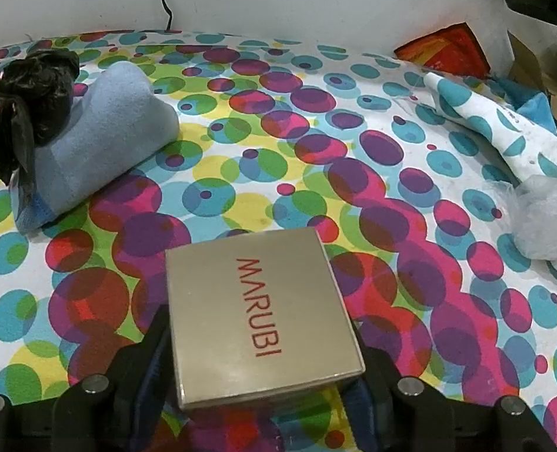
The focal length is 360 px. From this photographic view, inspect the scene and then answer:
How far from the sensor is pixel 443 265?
15.3cm

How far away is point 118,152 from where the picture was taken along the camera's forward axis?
0.507 ft

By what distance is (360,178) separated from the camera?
18.2 cm

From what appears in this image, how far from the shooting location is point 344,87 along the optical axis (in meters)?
0.241

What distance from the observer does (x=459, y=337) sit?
131mm

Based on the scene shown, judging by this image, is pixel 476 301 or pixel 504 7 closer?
pixel 476 301

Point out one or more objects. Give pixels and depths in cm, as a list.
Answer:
- beige MARUBI box (258, 318): 8.5 cm
- black plastic bag (29, 107): 11.8 cm
- rolled blue cloth (105, 149): 14.7 cm

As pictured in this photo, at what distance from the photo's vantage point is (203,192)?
167 mm

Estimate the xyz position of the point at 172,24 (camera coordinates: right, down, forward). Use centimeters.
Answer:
(-9.3, -18.2, 28.0)

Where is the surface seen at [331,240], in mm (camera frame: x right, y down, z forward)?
(23, 6, 156)

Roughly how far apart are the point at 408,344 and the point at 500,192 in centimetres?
11.7

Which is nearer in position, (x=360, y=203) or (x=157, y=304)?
(x=157, y=304)

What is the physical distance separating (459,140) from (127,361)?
0.231 metres

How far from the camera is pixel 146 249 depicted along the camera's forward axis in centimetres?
14.4

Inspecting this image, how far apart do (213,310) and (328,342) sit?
0.094ft

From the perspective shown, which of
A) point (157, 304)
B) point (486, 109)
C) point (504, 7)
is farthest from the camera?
point (504, 7)

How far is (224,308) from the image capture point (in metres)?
0.086
